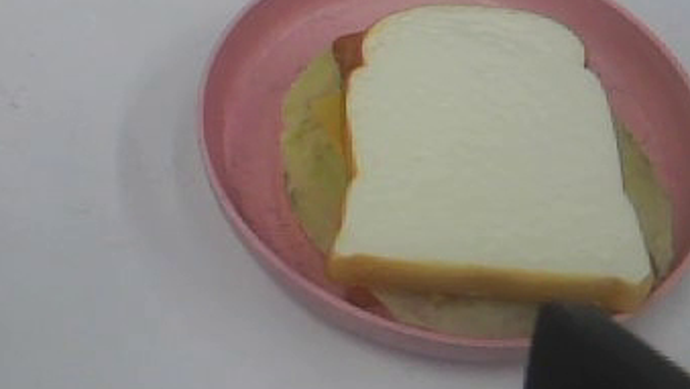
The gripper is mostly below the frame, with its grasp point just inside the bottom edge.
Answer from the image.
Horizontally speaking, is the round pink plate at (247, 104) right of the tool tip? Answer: Yes.
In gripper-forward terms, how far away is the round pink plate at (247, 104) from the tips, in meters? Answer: 0.323 m.
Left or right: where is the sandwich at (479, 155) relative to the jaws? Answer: Right.
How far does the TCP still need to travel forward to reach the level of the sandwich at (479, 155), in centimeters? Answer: 24.6 cm.
